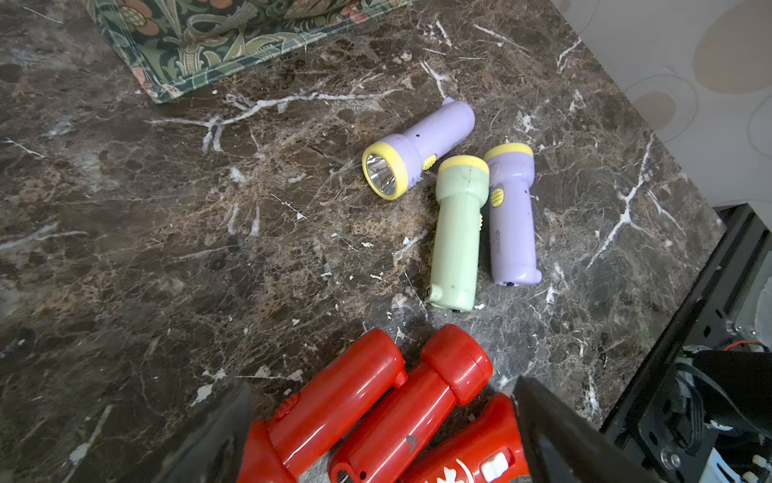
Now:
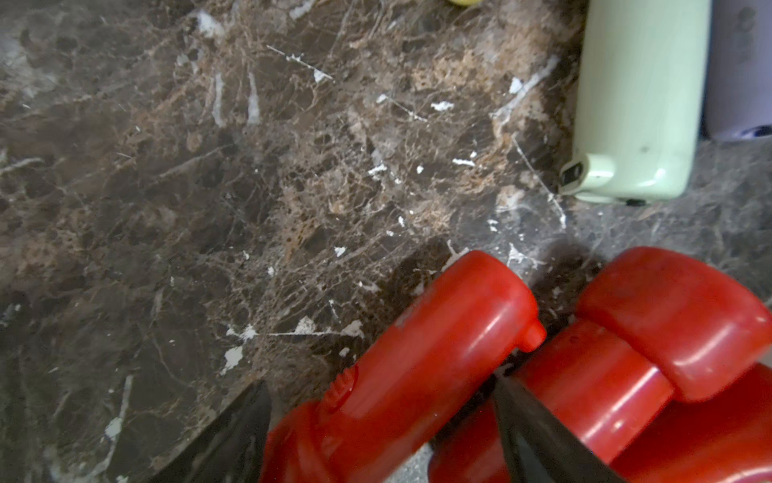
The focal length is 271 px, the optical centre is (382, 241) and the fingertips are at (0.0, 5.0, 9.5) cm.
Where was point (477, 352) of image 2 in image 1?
[368, 387]
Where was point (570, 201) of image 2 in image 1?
[430, 306]
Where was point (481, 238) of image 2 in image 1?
[382, 322]
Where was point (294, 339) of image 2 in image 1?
[253, 381]
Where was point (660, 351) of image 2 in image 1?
[449, 377]
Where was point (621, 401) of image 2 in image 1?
[432, 407]
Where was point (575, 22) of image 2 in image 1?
[436, 215]
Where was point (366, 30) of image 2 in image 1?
[330, 197]
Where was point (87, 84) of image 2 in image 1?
[141, 191]
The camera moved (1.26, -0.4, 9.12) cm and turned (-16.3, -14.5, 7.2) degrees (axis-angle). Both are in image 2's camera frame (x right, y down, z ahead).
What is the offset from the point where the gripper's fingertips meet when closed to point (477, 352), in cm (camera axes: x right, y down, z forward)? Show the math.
Same point in image 1: (368, 387)
Lens distortion: small, but non-square pixels can throw off triangulation
Depth ≈ 9.2 cm
Right of the camera ≈ 3.2 cm
Down from the camera ≈ 3.6 cm
From the fingertips = (right, down, depth) - fingertips = (3.2, 3.6, 9.2) - (0.0, 5.0, 9.5) = (3.2, -1.4, -0.3) cm
Would the fingertips close on that exact spot? maybe
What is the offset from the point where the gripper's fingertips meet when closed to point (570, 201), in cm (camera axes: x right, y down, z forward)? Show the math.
Same point in image 1: (430, 306)
Lens distortion: small
Without the rotation = (430, 306) rotated by (16.3, 14.5, -7.2) degrees = (507, 218)
Shift in x = 507 - 570 = -63 px
Pixels from centre = 507 - 382 = 125 px
Depth = (focal length * move right - pixels from centre * move ahead) / shift = (271 * 1.26 - 125 * 9.12) / (-63) = (341.46 - 1140) / (-63) = -798.54 / (-63) = 12.7 cm
Right of the camera ≈ 8.8 cm
Down from the camera ≈ -1.7 cm
From the fingertips = (right, down, depth) - fingertips = (8.8, -1.7, 12.7) - (0.0, 5.0, 9.5) = (8.8, -6.7, 3.2) cm
Would the fingertips close on that exact spot? no
